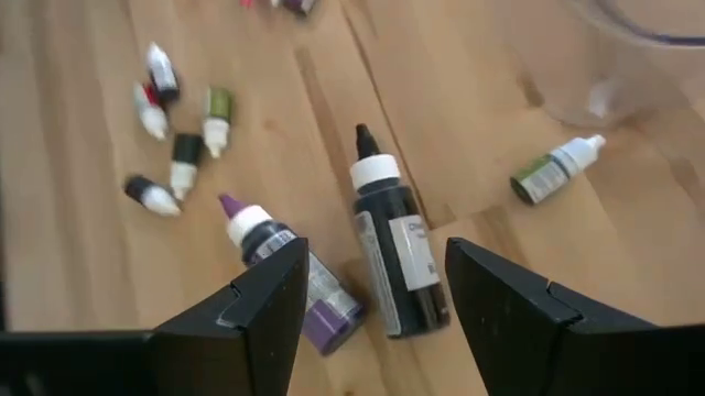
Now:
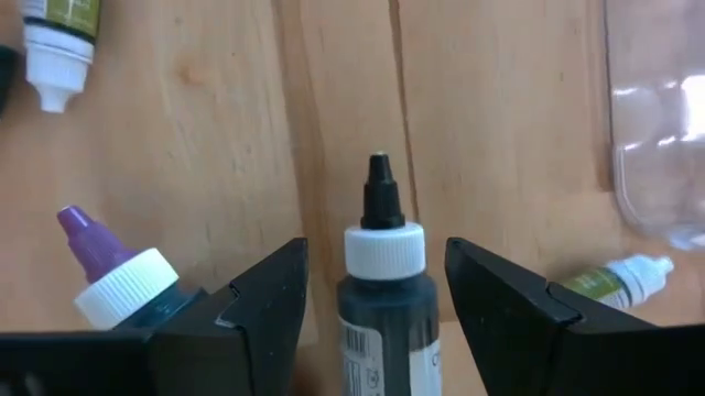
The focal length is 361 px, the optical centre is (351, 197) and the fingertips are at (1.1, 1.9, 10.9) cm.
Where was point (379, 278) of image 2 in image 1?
[369, 182]
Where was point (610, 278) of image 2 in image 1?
[546, 158]
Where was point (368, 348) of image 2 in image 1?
[366, 223]
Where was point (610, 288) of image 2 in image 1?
[543, 162]
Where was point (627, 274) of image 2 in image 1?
[560, 153]
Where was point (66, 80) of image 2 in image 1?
[219, 140]
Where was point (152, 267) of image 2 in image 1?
[256, 213]
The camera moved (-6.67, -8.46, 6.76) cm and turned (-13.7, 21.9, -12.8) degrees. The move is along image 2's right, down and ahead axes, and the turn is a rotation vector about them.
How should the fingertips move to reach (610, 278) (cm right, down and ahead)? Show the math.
In image 1: (546, 158)
Lens distortion: small
With the camera's turn undone = (546, 158) rotated by (13.7, -21.9, 12.8) degrees = (409, 104)
Parallax in x = 409 - 610 = -201 px
Pixels from centre = 409 - 351 = 58 px
Depth = (focal length * move right - pixels from centre * move ahead) / parallax = (361 * (-6.67) - 58 * 6.76) / (-201) = (-2407.87 - 392.08) / (-201) = -2799.95 / (-201) = 13.9 cm
Right of the camera ~ 10.1 cm
Down from the camera ~ 3.2 cm
From the fingertips = (right, down, depth) - fingertips = (10.1, 3.2, 13.9) - (1.1, 1.9, 10.9) = (9.0, 1.3, 3.0) cm
Would closing now pinch that exact spot? no
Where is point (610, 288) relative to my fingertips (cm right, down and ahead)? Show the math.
In image 1: (543, 162)
Lens distortion: small
With the camera's turn undone = (543, 162) rotated by (13.7, -21.9, 12.8) degrees = (406, 107)
Parallax in x = 406 - 610 = -204 px
Pixels from centre = 406 - 351 = 55 px
Depth = (focal length * move right - pixels from centre * move ahead) / parallax = (361 * (-6.67) - 55 * 6.76) / (-204) = (-2407.87 - 371.8) / (-204) = -2779.67 / (-204) = 13.6 cm
Right of the camera ~ 9.9 cm
Down from the camera ~ 3.5 cm
From the fingertips = (right, down, depth) - fingertips = (9.9, 3.5, 13.6) - (1.1, 1.9, 10.9) = (8.8, 1.6, 2.7) cm
Would closing now pinch that exact spot? no
